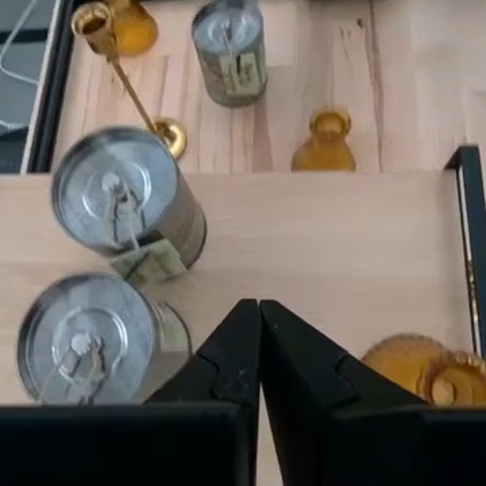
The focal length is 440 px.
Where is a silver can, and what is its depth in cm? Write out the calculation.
Position in the image: (126, 207)
Edge pixels: (85, 136), (166, 278)
Size in pixels = √((166 - 85)² + (278 - 136)²) = 163 px
Real size ≈ 9.9 cm
Distance from the camera = focal length · real size / size in pixels = 440 · 9.9 / 163 = 26.7 cm
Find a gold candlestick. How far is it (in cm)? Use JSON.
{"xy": [92, 31], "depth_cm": 35.1}
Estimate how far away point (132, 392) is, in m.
0.215
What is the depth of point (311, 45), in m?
0.531
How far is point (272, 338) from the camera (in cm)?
8.5
